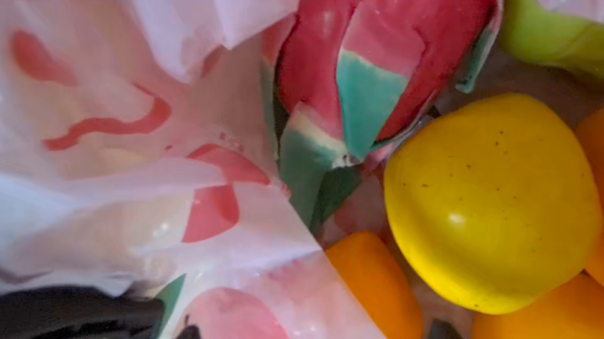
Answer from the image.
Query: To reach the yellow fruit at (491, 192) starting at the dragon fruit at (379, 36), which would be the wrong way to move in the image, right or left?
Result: Left.
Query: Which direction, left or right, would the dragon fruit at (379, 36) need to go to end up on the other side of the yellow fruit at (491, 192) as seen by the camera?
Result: Right.
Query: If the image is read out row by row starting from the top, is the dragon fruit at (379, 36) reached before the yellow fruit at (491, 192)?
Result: Yes.
